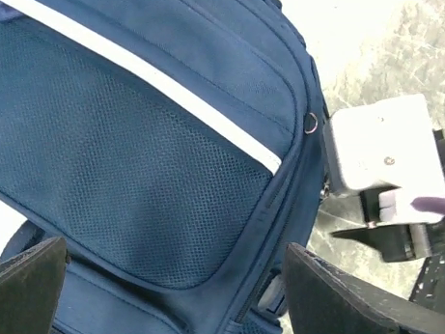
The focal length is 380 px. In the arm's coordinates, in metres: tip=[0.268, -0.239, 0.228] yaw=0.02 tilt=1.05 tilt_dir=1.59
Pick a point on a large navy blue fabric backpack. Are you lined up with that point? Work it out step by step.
Large navy blue fabric backpack: pixel (104, 155)
Spot straight below the gripper: (179, 255)
Gap right in the image ≈ -0.045 m
Gap up in the image ≈ 0.058 m
Image right, in the arm's axes = (cos(yaw), sin(yaw)) = (cos(0.02), sin(0.02)) = (1.000, 0.020)
Image up, in the arm's axes = (-sin(yaw), cos(yaw)) = (-0.020, 1.000)
Move = gap right × image right + gap up × image up = -0.045 × (1.000, 0.020) + 0.058 × (-0.020, 1.000) = (-0.046, 0.057) m
Target = tip + move = (0.268, -0.239) + (-0.046, 0.057) = (0.222, -0.182) m
Distance to move = √((-0.046)² + 0.057²) = 0.073 m
Lined up (within 0.02 m)? 0.073 ≥ 0.02, so no
